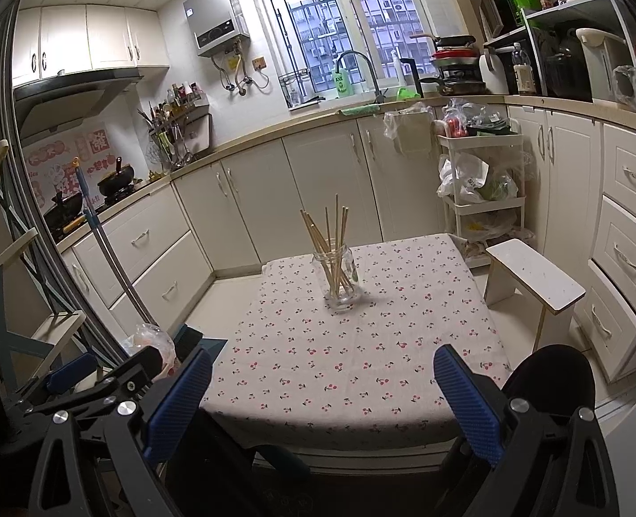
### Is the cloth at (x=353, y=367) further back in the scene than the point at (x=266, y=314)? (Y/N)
N

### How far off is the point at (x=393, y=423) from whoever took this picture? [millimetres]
302 mm

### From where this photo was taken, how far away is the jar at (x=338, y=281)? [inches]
21 in

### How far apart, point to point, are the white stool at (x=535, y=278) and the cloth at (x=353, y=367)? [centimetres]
66 cm

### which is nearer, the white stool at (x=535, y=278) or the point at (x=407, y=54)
The white stool at (x=535, y=278)

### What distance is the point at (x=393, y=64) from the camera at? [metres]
1.42 m

